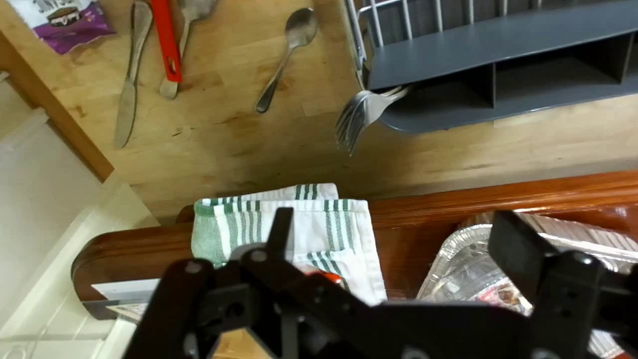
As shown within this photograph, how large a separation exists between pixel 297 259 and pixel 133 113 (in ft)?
1.079

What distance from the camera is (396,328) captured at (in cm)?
7.6

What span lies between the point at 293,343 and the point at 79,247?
975 millimetres

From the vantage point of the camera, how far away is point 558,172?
0.545 m

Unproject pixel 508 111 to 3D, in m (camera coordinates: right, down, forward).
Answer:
(0.161, -0.060, 0.316)

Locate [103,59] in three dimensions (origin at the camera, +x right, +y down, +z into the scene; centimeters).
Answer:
(-29.1, -16.3, 48.9)

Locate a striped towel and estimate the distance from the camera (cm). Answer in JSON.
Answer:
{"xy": [319, 224], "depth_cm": 43.9}

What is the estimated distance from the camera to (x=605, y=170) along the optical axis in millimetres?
533

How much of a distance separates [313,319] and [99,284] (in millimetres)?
624

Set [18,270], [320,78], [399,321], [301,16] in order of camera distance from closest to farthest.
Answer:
[399,321] → [301,16] → [320,78] → [18,270]

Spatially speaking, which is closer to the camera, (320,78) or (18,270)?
(320,78)

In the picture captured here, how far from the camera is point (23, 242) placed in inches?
62.51

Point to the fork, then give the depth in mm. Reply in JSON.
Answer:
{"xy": [371, 106], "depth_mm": 315}

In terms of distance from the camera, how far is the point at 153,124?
55.5cm

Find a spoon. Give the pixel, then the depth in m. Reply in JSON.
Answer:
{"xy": [301, 30], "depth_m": 0.429}

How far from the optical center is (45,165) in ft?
5.661

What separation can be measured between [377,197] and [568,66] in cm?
33.5

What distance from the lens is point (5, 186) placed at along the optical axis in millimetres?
1541

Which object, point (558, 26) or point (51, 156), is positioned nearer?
point (558, 26)

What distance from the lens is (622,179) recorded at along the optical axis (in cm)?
37.8
